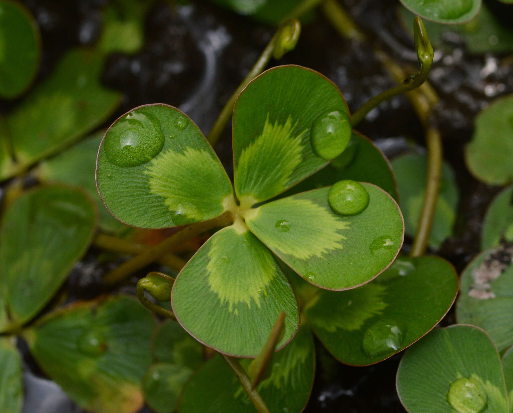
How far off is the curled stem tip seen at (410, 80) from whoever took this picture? 10.4 cm.
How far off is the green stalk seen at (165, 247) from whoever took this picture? 11.5 cm.
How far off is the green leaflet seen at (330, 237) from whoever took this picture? 10.0 cm.
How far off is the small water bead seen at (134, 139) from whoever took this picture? 9.6 cm.
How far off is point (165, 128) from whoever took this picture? 9.8 cm.
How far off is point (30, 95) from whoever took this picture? 15.8 cm.
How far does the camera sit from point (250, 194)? 10.6 cm.
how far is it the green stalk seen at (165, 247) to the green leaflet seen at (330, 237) 3.1 cm.
